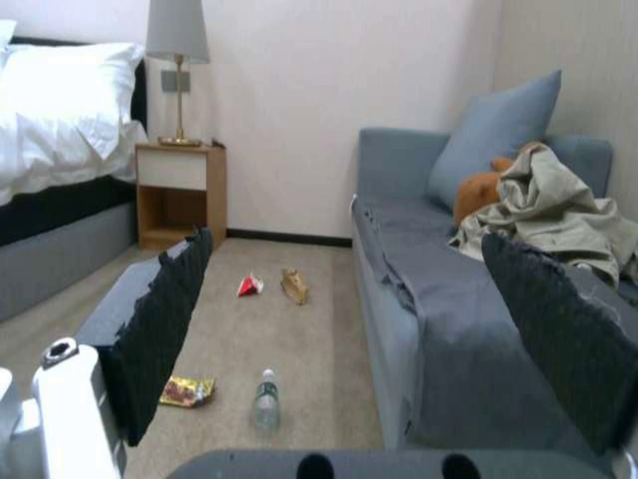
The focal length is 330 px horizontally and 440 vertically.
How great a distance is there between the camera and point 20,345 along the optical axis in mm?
1001

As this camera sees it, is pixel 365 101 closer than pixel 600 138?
No

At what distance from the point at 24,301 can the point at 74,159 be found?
0.44 m

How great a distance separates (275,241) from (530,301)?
2.07m

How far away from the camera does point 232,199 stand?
2100 millimetres

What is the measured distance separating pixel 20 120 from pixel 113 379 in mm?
1462

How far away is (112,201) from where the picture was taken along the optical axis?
166.3 cm

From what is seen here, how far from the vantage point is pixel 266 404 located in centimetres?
78.8

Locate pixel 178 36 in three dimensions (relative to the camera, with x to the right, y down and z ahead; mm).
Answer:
(-724, -788, 1645)

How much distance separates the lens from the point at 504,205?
3.084ft

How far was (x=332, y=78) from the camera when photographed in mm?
1962

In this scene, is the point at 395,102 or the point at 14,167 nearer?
the point at 14,167

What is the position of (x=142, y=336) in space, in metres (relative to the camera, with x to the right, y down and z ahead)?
(-0.039, 0.016, 0.072)

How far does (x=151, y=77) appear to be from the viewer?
6.525 ft

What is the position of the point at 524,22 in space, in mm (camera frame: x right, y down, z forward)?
(1041, -842, 1650)

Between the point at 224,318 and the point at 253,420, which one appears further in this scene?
the point at 224,318

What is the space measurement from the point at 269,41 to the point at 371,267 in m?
1.47

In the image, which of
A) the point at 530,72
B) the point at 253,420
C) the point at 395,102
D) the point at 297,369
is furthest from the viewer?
the point at 395,102

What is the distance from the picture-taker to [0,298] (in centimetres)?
107.2

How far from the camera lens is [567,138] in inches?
45.39

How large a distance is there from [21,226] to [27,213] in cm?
4.1

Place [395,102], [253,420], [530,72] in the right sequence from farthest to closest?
[395,102]
[530,72]
[253,420]

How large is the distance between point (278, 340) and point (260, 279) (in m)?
0.42
